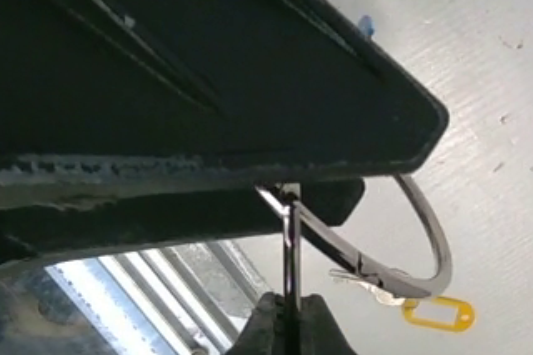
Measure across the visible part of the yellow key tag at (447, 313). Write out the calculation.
True span: about 5.1 cm
Edges: (402, 306), (476, 319)
Span in the image = sqrt((476 - 402)^2 + (319 - 306)^2) = 75 px
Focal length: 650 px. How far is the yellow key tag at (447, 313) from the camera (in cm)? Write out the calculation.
Depth = focal length * true span / span in the image = 650 * 5.1 / 75 = 44.2 cm
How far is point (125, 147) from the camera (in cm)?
9.0
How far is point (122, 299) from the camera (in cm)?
45.6
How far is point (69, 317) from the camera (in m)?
0.466
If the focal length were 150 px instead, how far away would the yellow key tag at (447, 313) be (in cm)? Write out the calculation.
Depth = focal length * true span / span in the image = 150 * 5.1 / 75 = 10.2 cm
